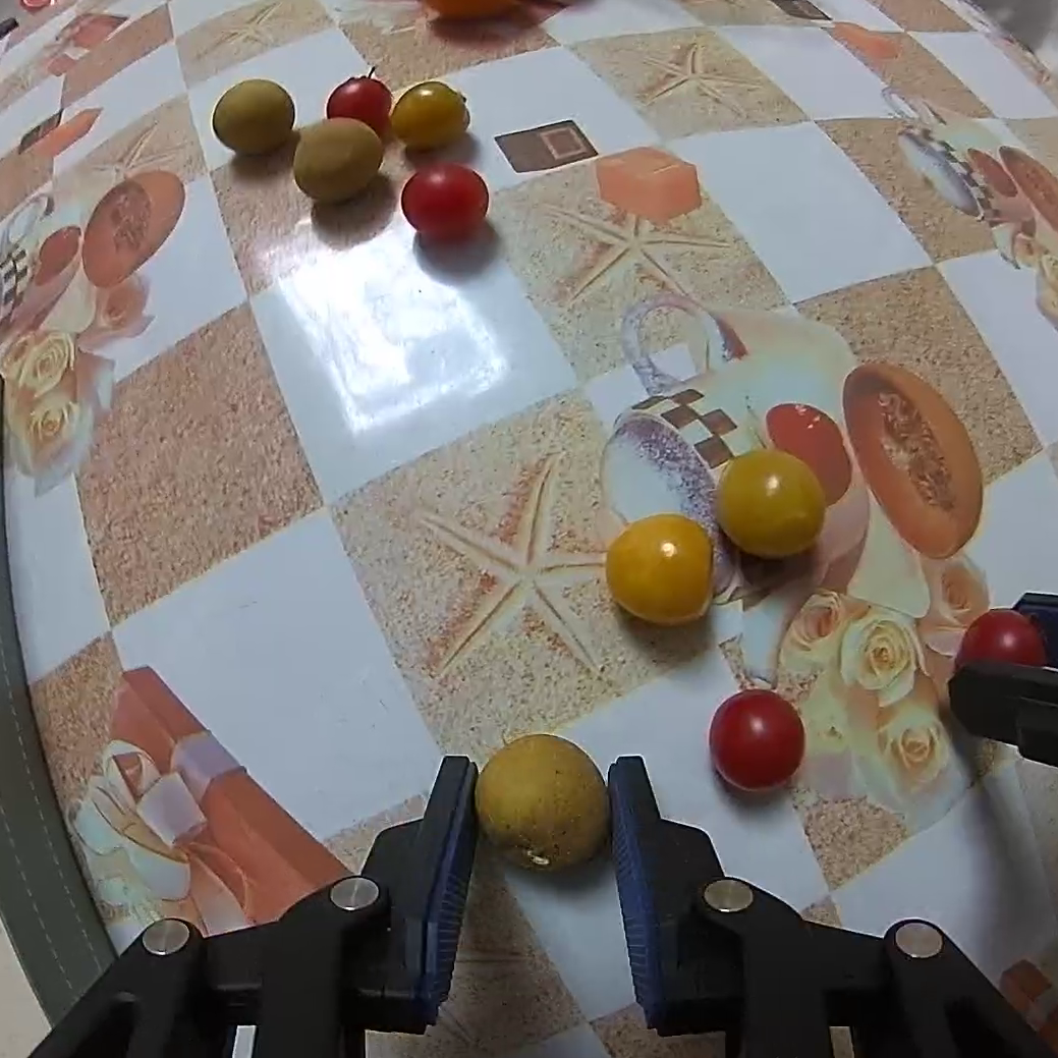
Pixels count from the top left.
In the actual world, the loose red tomato at pixel (755, 738) is how far from the dull yellow round fruit at pixel (540, 819)? Use millimetres. Leave out the unit. 44
For my lab report, what is the width of the dull yellow round fruit? Use millimetres. Leave out the unit. 24
Estimate how far from the lens the dull yellow round fruit is. Use millimetres. Leave out the unit. 107
